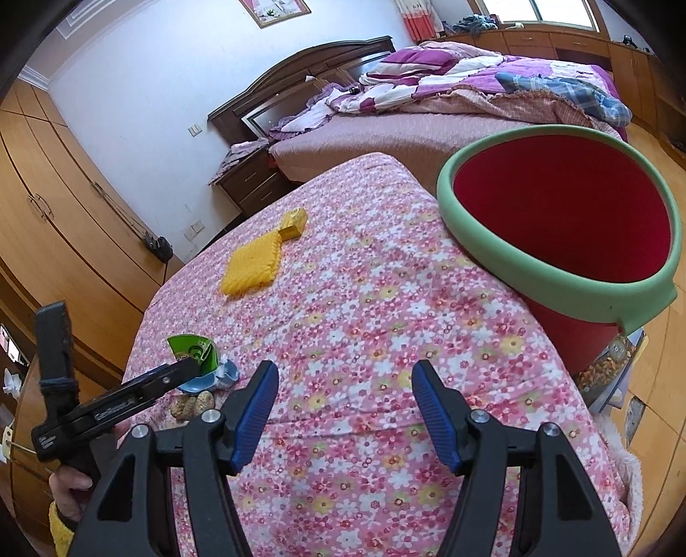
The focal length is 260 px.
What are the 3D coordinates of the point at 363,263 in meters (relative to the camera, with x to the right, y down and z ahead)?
(0.016, -0.029, 0.221)

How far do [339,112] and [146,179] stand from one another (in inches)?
60.82

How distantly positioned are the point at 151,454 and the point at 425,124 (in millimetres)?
928

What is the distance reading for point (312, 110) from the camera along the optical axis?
1606mm

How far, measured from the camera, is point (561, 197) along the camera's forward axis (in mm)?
233

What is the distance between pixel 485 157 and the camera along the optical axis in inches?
9.11

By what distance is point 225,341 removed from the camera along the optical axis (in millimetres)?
250

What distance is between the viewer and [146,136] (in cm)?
129.0

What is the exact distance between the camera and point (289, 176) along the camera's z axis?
1646 mm

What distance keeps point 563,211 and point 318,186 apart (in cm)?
36.4

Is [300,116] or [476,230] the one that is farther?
[300,116]

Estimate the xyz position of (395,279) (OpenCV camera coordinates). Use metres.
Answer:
(0.038, -0.014, 0.192)

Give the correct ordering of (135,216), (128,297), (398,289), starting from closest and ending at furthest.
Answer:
(398,289)
(128,297)
(135,216)

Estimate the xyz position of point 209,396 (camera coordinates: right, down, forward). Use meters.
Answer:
(-0.120, 0.088, 0.201)

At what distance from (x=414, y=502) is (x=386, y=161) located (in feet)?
1.26

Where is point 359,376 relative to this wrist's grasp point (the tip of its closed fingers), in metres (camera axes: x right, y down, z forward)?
(0.009, 0.012, 0.029)

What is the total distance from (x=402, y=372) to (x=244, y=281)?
205 millimetres

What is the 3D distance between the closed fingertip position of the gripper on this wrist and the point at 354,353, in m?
0.04

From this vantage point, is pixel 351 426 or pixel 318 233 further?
pixel 318 233

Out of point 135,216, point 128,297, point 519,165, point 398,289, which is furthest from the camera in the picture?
point 135,216

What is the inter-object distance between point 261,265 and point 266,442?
7.42 inches

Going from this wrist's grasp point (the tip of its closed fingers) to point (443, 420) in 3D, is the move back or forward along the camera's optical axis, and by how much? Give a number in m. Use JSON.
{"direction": "back", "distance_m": 0.052}

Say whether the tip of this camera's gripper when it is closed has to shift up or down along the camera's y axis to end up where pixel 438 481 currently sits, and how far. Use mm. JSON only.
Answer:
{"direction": "down", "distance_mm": 53}

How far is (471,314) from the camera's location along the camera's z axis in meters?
0.14

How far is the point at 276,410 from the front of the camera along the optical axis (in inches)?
6.69

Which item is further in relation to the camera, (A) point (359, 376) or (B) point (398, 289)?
(B) point (398, 289)

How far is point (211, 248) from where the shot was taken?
448 mm
